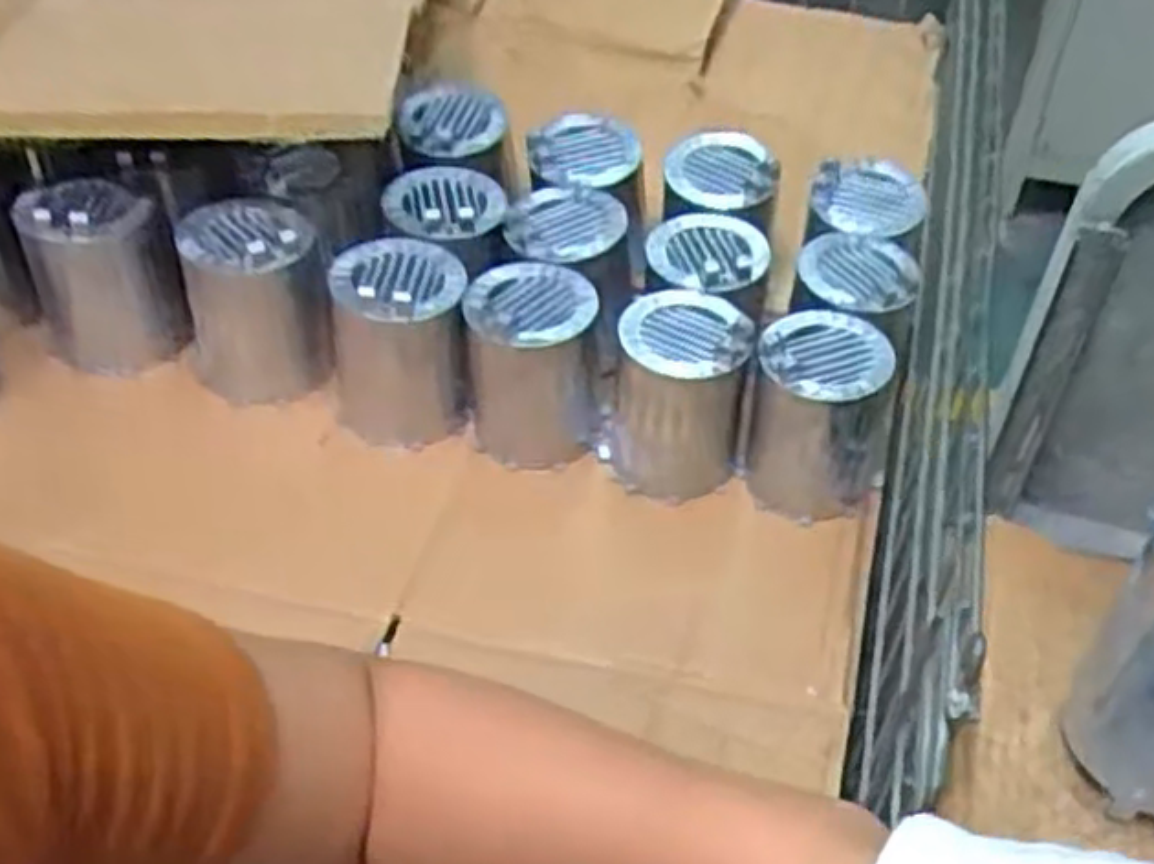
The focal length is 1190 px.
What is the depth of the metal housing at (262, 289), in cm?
84.7
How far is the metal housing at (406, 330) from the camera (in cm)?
83.5
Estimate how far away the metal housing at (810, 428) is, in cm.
81.8
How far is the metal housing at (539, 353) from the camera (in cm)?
83.8
